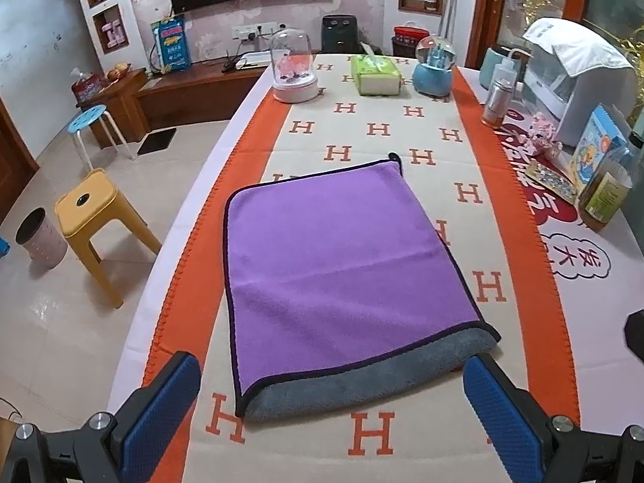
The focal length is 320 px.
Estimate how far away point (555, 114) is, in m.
0.526
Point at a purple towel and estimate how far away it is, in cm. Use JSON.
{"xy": [330, 271], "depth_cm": 38.7}
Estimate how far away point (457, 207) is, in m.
0.452
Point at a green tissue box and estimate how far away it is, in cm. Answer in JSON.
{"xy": [374, 74], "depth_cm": 61.2}
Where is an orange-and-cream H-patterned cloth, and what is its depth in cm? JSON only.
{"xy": [381, 436], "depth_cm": 28.2}
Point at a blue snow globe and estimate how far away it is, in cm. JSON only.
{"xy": [435, 67], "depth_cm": 60.6}
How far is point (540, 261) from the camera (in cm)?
39.2
